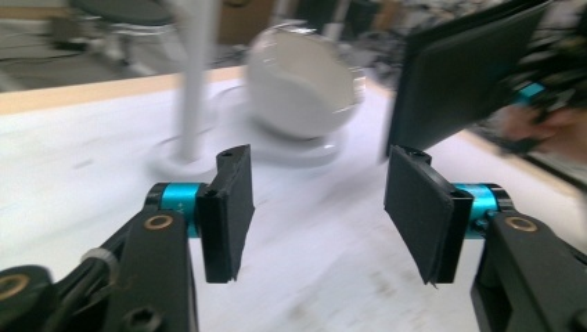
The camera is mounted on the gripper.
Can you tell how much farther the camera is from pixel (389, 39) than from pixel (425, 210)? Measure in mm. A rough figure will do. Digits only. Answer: 3412
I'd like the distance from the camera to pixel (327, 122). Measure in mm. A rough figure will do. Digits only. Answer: 308
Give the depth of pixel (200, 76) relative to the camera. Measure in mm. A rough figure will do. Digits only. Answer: 223
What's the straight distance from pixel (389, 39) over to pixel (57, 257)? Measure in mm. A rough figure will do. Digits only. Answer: 3866
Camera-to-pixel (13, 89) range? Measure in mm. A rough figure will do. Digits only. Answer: 1214
